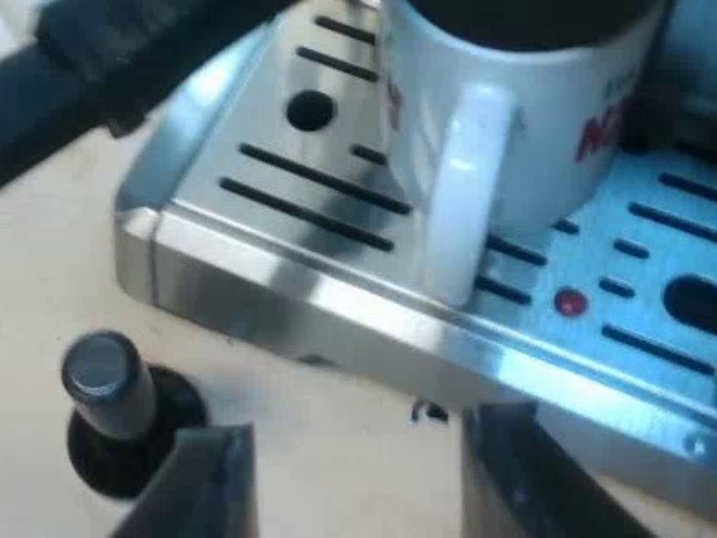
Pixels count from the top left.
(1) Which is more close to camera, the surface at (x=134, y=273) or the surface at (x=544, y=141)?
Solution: surface at (x=544, y=141)
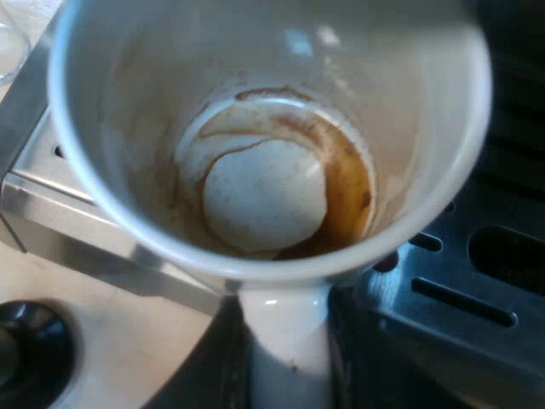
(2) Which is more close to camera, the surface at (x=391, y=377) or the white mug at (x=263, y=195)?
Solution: surface at (x=391, y=377)
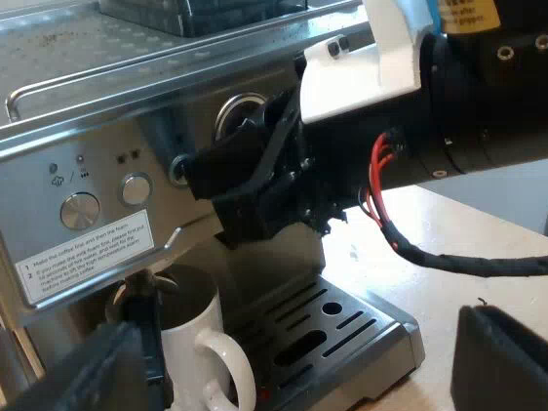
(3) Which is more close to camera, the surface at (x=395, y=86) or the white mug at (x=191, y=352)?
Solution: surface at (x=395, y=86)
